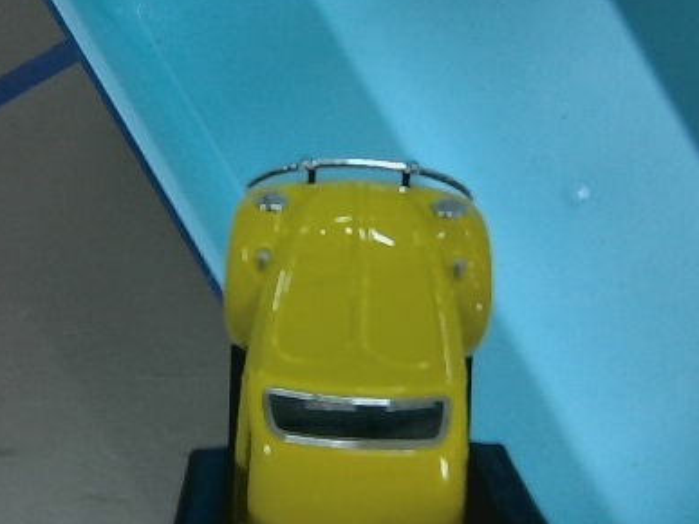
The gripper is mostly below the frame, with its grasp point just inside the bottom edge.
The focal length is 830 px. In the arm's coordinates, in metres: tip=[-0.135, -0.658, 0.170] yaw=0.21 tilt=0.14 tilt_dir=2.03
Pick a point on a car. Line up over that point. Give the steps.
Car: pixel (353, 391)
Where the gripper would land: (347, 499)
Offset right in the image: about 0.000 m
Offset up in the image: about 0.025 m
Image right, in the arm's axes = (cos(yaw), sin(yaw)) = (cos(0.21), sin(0.21)) = (0.978, 0.208)
Image up, in the arm's axes = (-sin(yaw), cos(yaw)) = (-0.208, 0.978)
Move = offset right * image right + offset up * image up = 0.000 * (0.978, 0.208) + 0.025 * (-0.208, 0.978) = (-0.005, 0.024) m
Goal = tip + move = (-0.135, -0.658) + (-0.005, 0.024) = (-0.140, -0.634) m
Distance to move = sqrt((-0.005)^2 + 0.024^2) = 0.025 m
Already lined up (within 0.02 m)? 0.025 >= 0.02, so no
